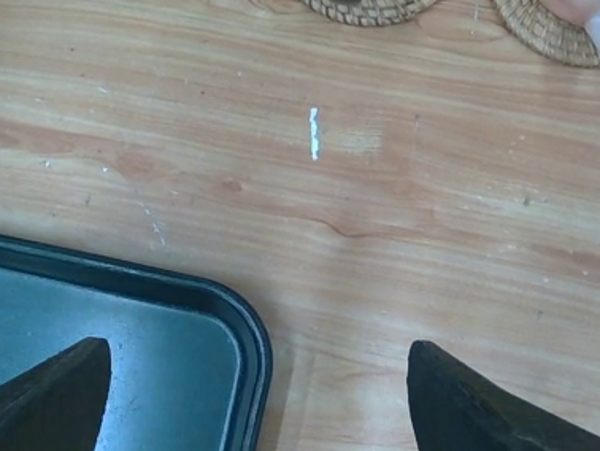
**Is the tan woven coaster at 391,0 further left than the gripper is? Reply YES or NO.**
NO.

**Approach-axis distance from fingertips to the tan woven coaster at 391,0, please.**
21.6 cm.

